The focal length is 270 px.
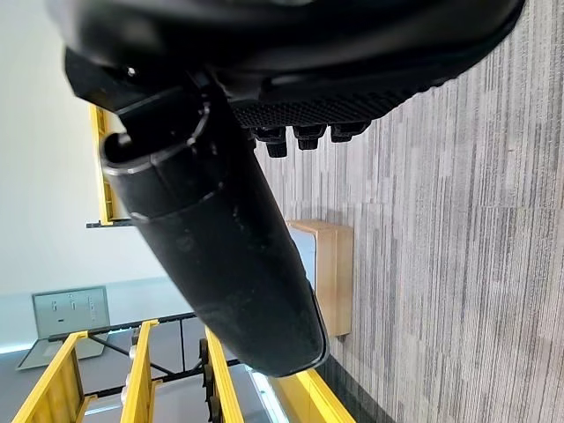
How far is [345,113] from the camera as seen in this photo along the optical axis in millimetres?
79

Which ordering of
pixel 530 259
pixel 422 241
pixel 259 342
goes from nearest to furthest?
pixel 259 342
pixel 530 259
pixel 422 241

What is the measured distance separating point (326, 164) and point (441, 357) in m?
0.915

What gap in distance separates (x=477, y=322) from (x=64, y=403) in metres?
1.760

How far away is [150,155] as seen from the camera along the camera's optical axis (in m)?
0.050

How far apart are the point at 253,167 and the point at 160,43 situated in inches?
1.10

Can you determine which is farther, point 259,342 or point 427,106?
point 427,106

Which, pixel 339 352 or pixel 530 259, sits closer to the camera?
pixel 530 259

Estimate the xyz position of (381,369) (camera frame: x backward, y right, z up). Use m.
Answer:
(-1.046, 0.397, -0.597)

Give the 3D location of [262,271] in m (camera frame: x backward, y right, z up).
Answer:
(-0.063, -0.004, -0.013)

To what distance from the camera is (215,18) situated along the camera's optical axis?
0.044m

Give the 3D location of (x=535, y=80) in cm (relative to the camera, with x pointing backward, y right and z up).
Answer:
(-55.0, 53.5, 28.8)

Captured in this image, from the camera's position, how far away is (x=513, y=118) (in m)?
0.595

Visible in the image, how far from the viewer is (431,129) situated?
31.05 inches

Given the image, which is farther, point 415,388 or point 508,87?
point 415,388

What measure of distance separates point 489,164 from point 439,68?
77.0 cm

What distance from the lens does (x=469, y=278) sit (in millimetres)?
709

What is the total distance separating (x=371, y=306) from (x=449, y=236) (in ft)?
1.499

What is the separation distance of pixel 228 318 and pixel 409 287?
3.161 feet

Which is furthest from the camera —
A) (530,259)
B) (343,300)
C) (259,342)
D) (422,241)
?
(343,300)

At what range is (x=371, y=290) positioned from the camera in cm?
107.2

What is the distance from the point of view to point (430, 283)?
0.818 meters

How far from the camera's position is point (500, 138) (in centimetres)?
62.1
